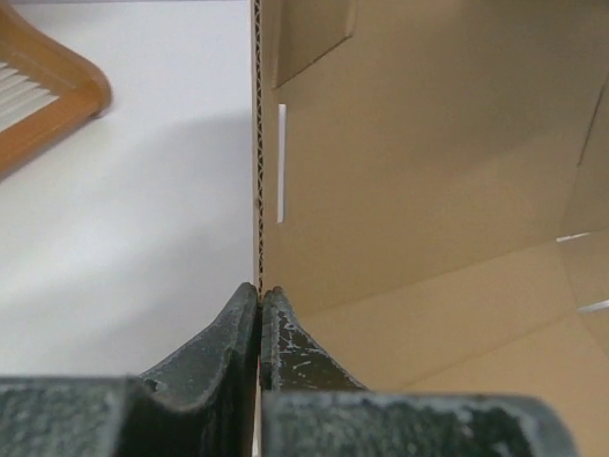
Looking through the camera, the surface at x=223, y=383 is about 3 in away.
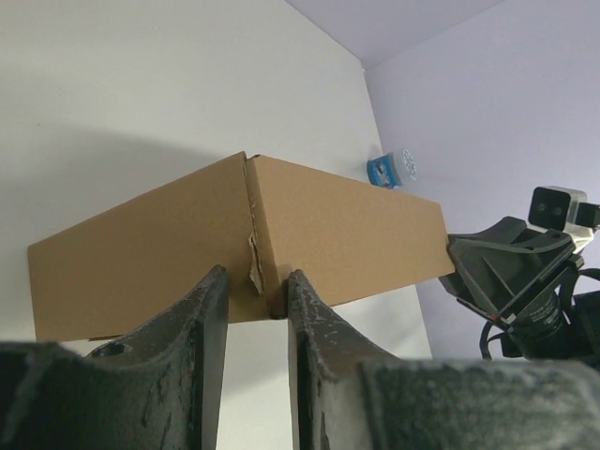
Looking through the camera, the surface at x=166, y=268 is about 7 in away.
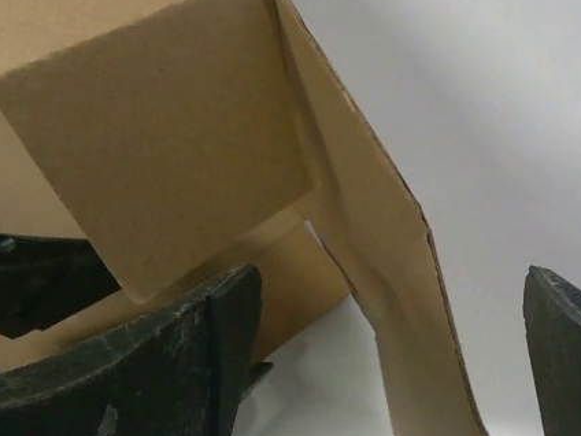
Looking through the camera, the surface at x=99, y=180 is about 6 in away.
